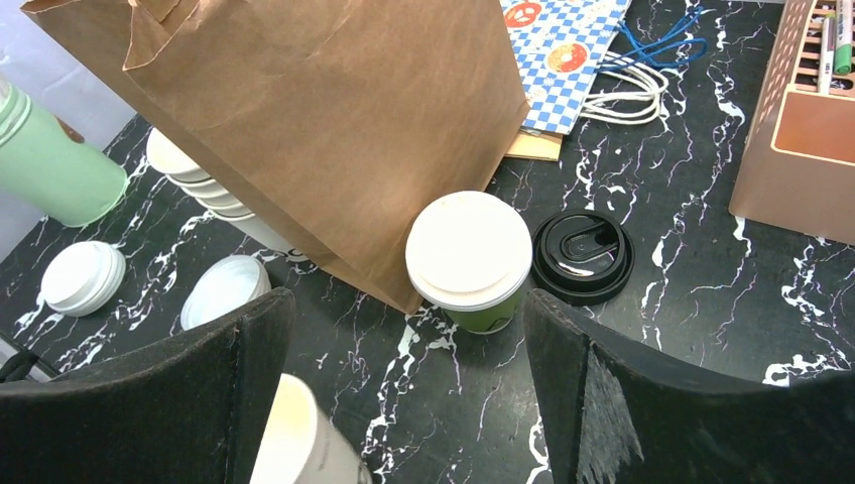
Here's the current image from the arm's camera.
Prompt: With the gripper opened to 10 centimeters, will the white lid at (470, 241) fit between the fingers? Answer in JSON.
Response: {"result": true}

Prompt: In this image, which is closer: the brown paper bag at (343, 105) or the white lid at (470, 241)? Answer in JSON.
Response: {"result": "brown paper bag"}

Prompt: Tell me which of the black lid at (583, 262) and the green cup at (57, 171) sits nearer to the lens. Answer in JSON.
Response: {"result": "black lid"}

